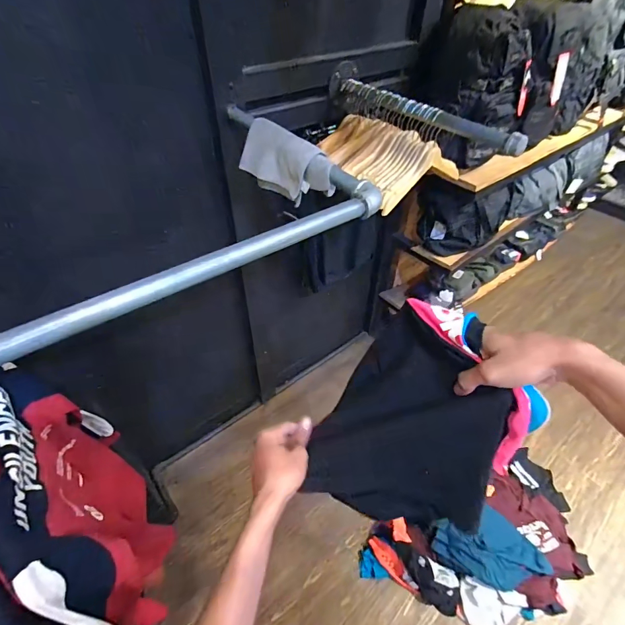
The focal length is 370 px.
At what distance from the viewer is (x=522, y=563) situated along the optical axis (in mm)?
1148

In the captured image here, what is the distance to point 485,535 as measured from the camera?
3.847 feet

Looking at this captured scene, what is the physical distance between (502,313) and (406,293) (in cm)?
61.3

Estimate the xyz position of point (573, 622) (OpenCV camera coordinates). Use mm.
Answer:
(791, 939, 1134)

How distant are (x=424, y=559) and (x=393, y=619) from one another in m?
0.19

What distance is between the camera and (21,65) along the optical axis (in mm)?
610

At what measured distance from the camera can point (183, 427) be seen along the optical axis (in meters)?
1.46

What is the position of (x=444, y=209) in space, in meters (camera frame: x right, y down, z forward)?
(0.471, -0.367, 1.335)

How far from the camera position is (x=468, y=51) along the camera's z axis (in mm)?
984

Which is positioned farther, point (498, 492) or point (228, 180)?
point (498, 492)

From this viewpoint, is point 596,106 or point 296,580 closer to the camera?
point 296,580

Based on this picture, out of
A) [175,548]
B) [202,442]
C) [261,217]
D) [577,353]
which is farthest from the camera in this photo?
[202,442]

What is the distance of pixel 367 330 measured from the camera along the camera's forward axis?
1.75 meters

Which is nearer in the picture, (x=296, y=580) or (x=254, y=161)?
(x=254, y=161)

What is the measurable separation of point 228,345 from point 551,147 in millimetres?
1474

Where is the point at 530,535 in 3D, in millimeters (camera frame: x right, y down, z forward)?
(690, 706, 1184)

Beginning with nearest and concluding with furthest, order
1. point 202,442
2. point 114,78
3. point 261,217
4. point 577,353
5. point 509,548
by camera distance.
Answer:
1. point 577,353
2. point 114,78
3. point 261,217
4. point 509,548
5. point 202,442

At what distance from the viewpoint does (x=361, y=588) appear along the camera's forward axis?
1.20 m

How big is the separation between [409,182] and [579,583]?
1423 millimetres

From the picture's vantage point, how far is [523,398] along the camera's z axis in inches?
14.93

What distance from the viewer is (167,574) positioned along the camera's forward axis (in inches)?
49.71

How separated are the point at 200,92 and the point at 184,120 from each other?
64 millimetres

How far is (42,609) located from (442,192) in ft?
4.47
